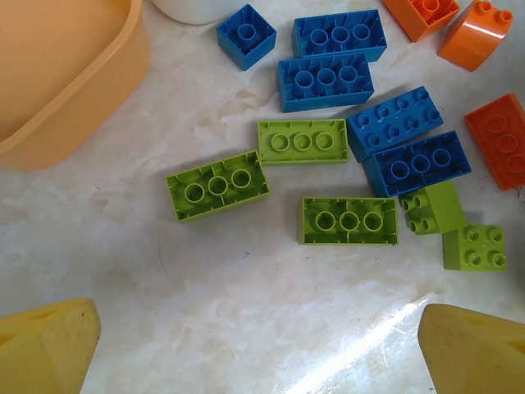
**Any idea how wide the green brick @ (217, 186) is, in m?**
Approximately 0.033 metres.

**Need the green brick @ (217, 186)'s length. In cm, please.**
It measures roughly 6.3 centimetres.

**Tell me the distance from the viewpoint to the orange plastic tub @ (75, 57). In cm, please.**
It's roughly 24.2 centimetres from the lens.

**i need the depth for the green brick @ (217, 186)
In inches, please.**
I'd estimate 8.7 inches.

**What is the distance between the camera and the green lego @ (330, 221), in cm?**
Its depth is about 21.9 centimetres.

